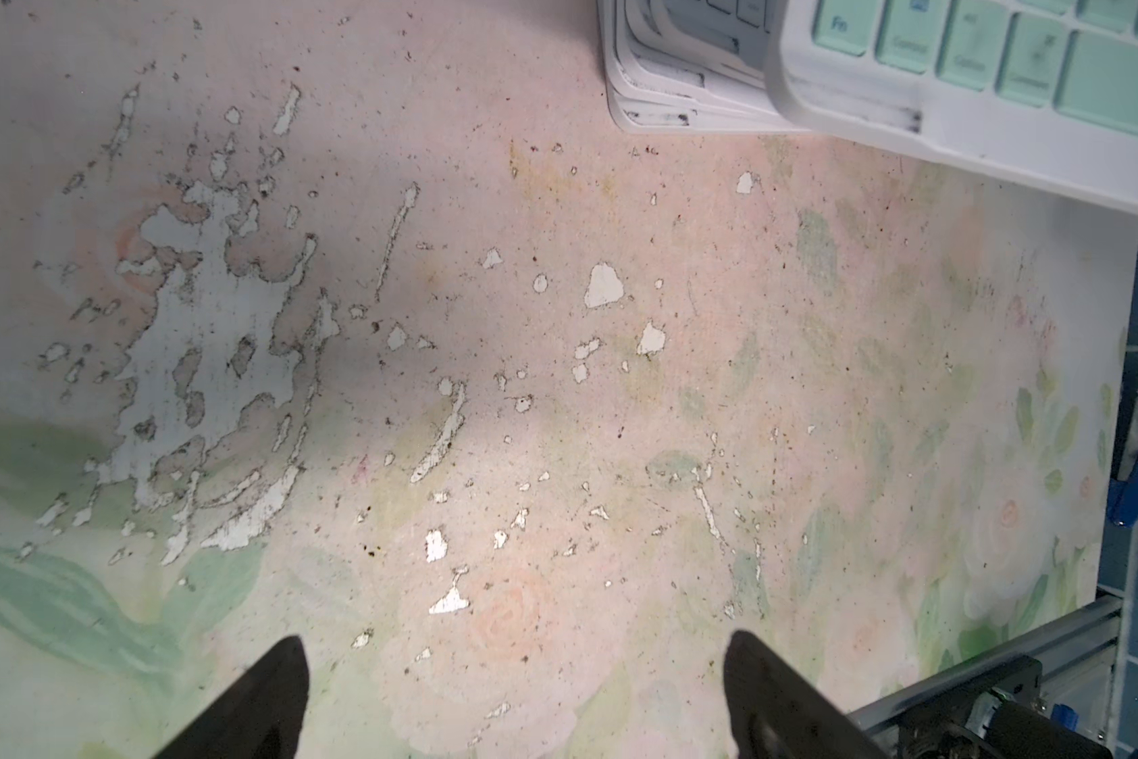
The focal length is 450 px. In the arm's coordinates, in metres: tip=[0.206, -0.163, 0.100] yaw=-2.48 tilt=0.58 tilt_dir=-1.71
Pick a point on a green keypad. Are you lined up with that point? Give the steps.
Green keypad: at (978, 19)
Spot straight below the gripper: (423, 492)
Offset right in the picture ≈ 0.108 m
Offset up in the picture ≈ 0.125 m
Picture right, in the arm's axes = (cos(yaw), sin(yaw)) = (cos(-2.48), sin(-2.48)) = (-0.789, -0.614)
Picture up, in the arm's axes = (-sin(yaw), cos(yaw)) = (0.614, -0.789)
Move = offset right × picture right + offset up × picture up = 0.108 × (-0.789, -0.614) + 0.125 × (0.614, -0.789) = (-0.008, -0.165) m
Goal = tip + move = (0.206, -0.163) + (-0.008, -0.165) = (0.198, -0.328) m
Length of the move = √((-0.008)² + (-0.165)²) = 0.165 m
Lined up (within 0.02 m)? 0.165 ≥ 0.02, so no
